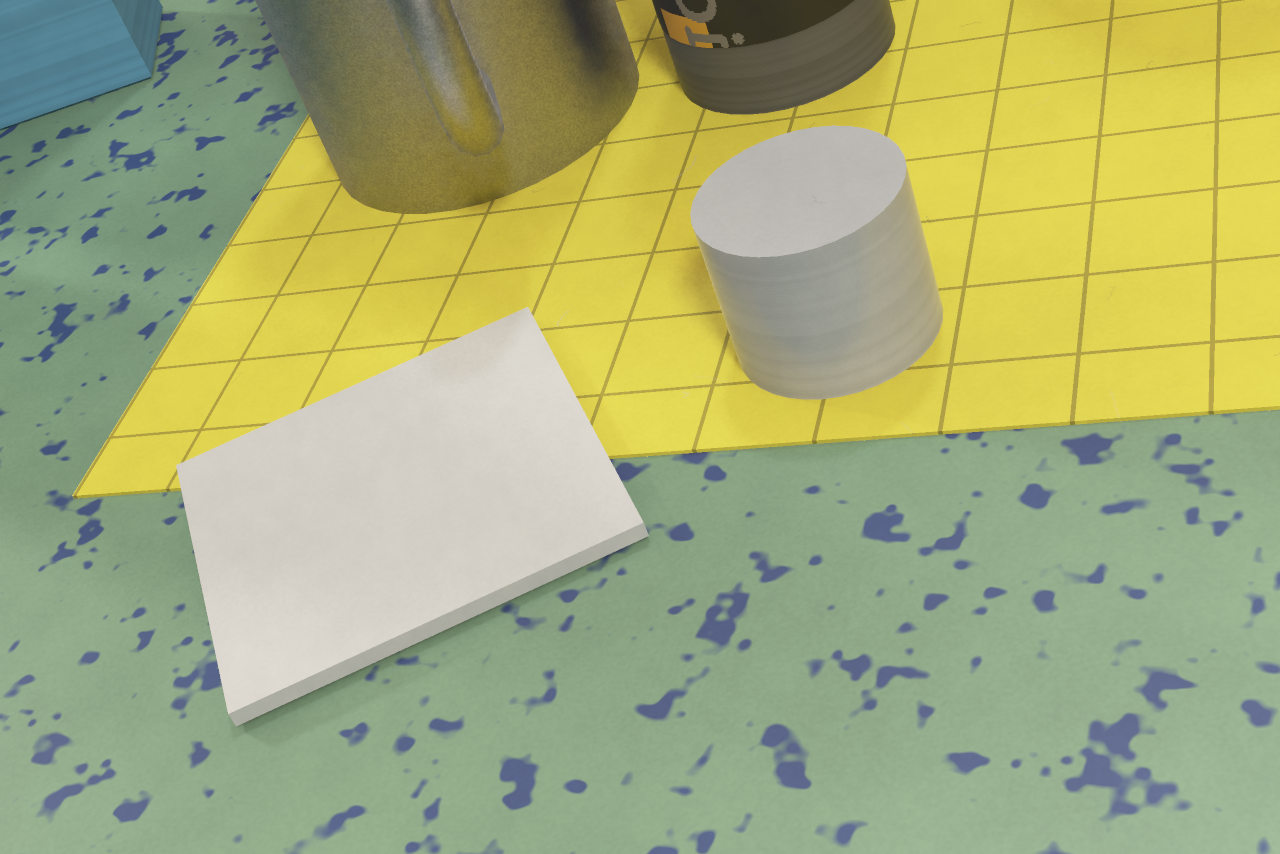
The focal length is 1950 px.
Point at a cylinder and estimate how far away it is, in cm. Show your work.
Position in the image: (819, 261)
Endpoints: (783, 134), (850, 393)
Apparent size = √((850 − 783)² + (393 − 134)²) = 268 px
Actual size ≈ 4.3 cm
Depth = focal length × actual size / apparent size = 1950 × 4.3 / 268 = 31.3 cm
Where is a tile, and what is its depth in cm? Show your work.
Position in the image: (397, 512)
Endpoints: (204, 596), (587, 420)
Apparent size = √((587 − 204)² + (596 − 420)²) = 422 px
Actual size ≈ 6.7 cm
Depth = focal length × actual size / apparent size = 1950 × 6.7 / 422 = 31.0 cm
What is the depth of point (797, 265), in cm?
28.8
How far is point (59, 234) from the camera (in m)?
0.427
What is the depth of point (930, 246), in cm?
32.7
